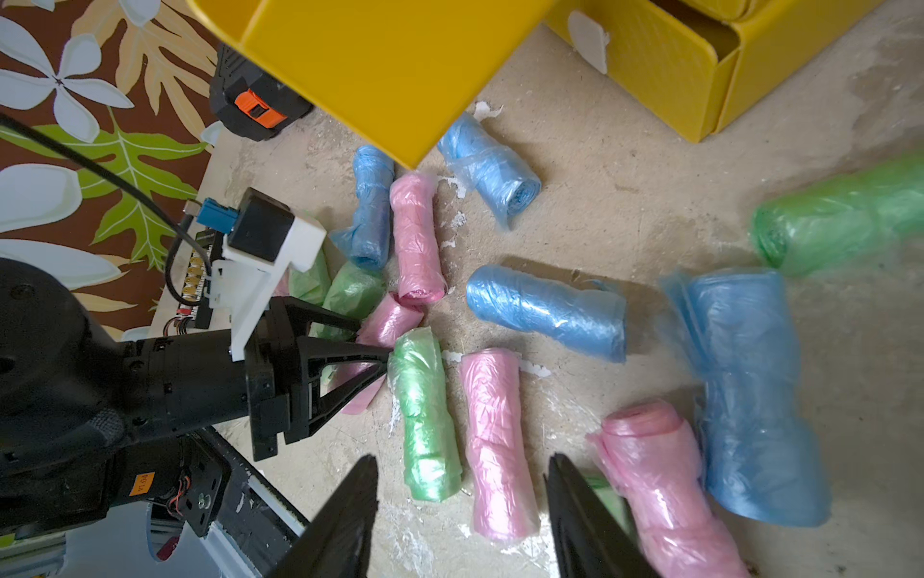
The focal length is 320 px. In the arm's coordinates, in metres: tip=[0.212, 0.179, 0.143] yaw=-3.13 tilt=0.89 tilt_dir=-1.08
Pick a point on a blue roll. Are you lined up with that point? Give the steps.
Blue roll: at (515, 299)
Going straight down, the gripper lands at: (566, 431)
Error right in the image ≈ -0.016 m
Error up in the image ≈ 0.073 m
Image right, in the arm's axes = (cos(yaw), sin(yaw)) = (cos(-3.13), sin(-3.13)) = (-1.000, -0.012)
Image up, in the arm's axes = (-sin(yaw), cos(yaw)) = (0.012, -1.000)
Move = error right * image right + error up * image up = -0.016 * (-1.000, -0.012) + 0.073 * (0.012, -1.000) = (0.017, -0.073) m
New position = tip + move = (0.212, 0.179) + (0.017, -0.073) = (0.229, 0.106) m
Length of the move = sqrt(0.017^2 + (-0.073)^2) = 0.075 m
Lined up (within 0.02 m)? 0.075 >= 0.02, so no
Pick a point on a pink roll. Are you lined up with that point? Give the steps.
Pink roll: at (505, 518)
Going straight down, the gripper lands at: (566, 431)
Error right in the image ≈ -0.031 m
Error up in the image ≈ -0.044 m
Image right, in the arm's axes = (cos(yaw), sin(yaw)) = (cos(-3.13), sin(-3.13)) = (-1.000, -0.012)
Image up, in the arm's axes = (-sin(yaw), cos(yaw)) = (0.012, -1.000)
Move = error right * image right + error up * image up = -0.031 * (-1.000, -0.012) + (-0.044) * (0.012, -1.000) = (0.030, 0.044) m
New position = tip + move = (0.212, 0.179) + (0.030, 0.044) = (0.242, 0.223) m
Length of the move = sqrt(0.030^2 + 0.044^2) = 0.053 m
Lined up (within 0.02 m)? 0.053 >= 0.02, so no
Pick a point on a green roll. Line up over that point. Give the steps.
Green roll: at (415, 364)
Going straight down, the gripper lands at: (566, 431)
Error right in the image ≈ -0.096 m
Error up in the image ≈ 0.039 m
Image right, in the arm's axes = (cos(yaw), sin(yaw)) = (cos(-3.13), sin(-3.13)) = (-1.000, -0.012)
Image up, in the arm's axes = (-sin(yaw), cos(yaw)) = (0.012, -1.000)
Move = error right * image right + error up * image up = -0.096 * (-1.000, -0.012) + 0.039 * (0.012, -1.000) = (0.096, -0.038) m
New position = tip + move = (0.212, 0.179) + (0.096, -0.038) = (0.308, 0.141) m
Length of the move = sqrt(0.096^2 + (-0.038)^2) = 0.103 m
Lined up to begin with (within 0.02 m)? 0.103 >= 0.02, so no
